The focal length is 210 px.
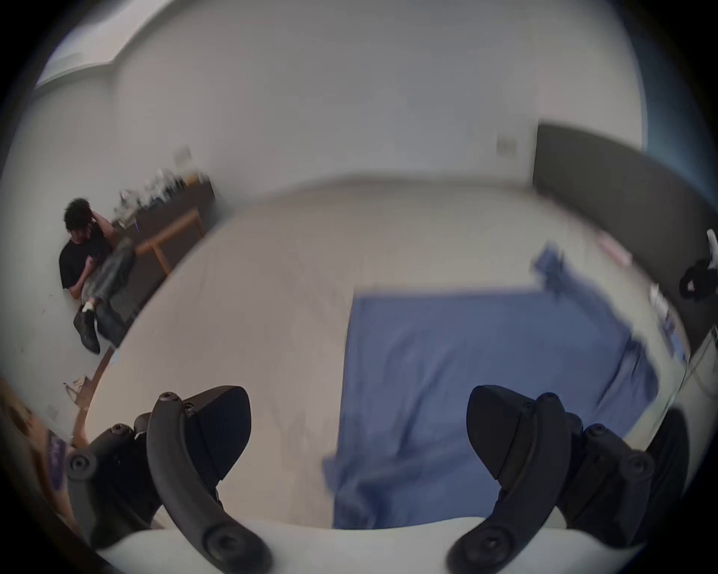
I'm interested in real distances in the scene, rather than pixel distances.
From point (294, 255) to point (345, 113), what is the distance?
36.37 inches

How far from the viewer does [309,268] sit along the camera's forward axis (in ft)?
1.911

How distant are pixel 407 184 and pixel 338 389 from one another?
1.229 m

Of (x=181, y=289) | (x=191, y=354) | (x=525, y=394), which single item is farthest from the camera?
(x=181, y=289)

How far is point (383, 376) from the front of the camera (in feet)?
1.029

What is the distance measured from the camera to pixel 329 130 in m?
0.987

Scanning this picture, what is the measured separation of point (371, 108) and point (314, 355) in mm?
1253

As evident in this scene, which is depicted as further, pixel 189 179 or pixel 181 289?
pixel 189 179

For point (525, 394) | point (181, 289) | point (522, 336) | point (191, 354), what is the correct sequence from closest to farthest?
1. point (525, 394)
2. point (522, 336)
3. point (191, 354)
4. point (181, 289)

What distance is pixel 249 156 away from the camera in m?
1.054

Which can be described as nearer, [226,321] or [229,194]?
[226,321]

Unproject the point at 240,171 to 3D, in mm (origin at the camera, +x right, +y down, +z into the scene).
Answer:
(-778, -763, 1111)

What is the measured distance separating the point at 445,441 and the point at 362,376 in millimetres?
159

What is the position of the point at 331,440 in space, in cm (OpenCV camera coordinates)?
(-3.9, 20.9, 24.1)

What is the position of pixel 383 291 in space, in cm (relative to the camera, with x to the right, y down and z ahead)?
(5.4, 0.9, 47.4)

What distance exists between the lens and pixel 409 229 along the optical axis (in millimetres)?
720

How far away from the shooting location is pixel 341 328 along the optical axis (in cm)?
40.2

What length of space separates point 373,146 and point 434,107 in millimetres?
443

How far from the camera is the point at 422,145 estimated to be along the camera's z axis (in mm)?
1027

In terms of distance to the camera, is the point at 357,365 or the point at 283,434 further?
the point at 357,365

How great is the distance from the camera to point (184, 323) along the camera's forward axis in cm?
44.6

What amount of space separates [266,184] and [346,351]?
4.165ft

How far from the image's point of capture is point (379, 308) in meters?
0.433
